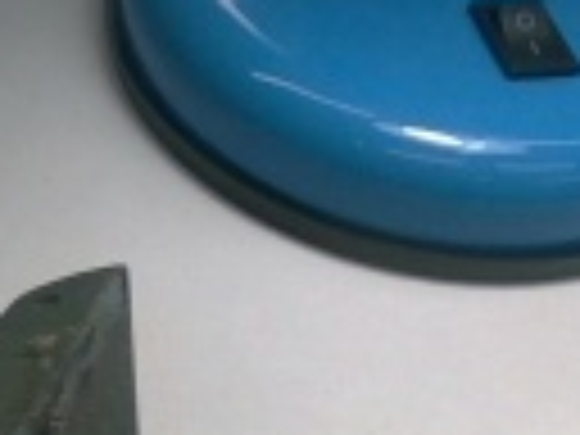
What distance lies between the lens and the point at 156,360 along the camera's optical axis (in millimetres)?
161

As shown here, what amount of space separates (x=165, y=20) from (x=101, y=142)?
0.086 ft

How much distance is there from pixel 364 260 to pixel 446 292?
16mm

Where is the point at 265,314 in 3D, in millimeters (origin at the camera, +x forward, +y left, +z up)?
(169, 4, -17)

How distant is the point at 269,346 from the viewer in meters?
0.165

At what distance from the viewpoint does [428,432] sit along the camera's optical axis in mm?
157

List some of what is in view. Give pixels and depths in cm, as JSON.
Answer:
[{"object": "black rocker switch", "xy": [523, 33], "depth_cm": 18.7}]

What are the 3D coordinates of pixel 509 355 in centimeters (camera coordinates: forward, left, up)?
(17.0, -3.9, -2.4)

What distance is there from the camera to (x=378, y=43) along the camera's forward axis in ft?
0.602

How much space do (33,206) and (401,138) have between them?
0.066m

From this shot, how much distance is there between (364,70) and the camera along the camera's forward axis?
0.586ft

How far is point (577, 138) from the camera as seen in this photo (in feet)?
0.574

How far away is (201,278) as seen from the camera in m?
0.173

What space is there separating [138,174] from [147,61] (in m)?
0.022

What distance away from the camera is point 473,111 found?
175 millimetres
